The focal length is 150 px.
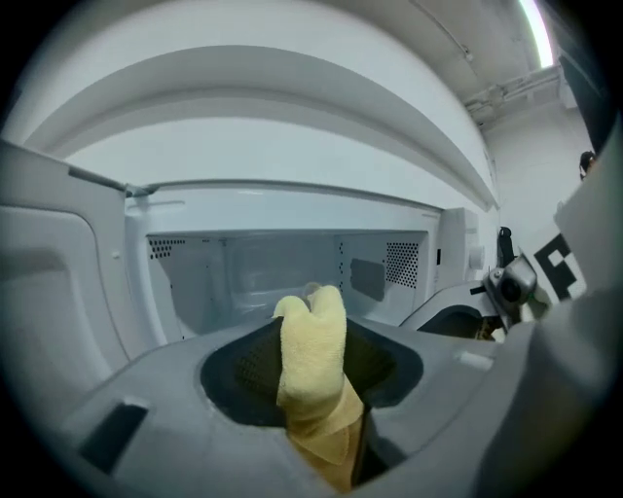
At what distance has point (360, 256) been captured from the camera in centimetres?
29.9

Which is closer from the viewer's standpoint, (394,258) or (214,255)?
(394,258)

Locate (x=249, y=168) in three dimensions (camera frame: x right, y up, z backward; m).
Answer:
(-0.042, 0.053, -0.088)

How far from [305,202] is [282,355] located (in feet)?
0.39

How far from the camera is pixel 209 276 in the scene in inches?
9.03

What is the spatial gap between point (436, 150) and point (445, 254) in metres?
0.91

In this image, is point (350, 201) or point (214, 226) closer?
point (214, 226)

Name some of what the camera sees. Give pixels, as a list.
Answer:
- folded yellow cloth (312, 340)

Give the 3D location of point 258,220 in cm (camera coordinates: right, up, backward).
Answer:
(-3.5, 1.7, -9.3)

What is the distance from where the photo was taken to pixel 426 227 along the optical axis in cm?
15.6

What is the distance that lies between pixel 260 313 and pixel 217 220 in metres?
0.28

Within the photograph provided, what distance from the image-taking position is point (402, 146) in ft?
1.82

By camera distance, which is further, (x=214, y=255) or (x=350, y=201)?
(x=214, y=255)

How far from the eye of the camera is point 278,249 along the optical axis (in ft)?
1.17

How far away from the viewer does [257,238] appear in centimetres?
33.7

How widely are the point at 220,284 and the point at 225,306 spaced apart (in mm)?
52

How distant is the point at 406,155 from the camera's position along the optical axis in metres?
0.56

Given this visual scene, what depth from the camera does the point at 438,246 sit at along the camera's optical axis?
6.59 inches
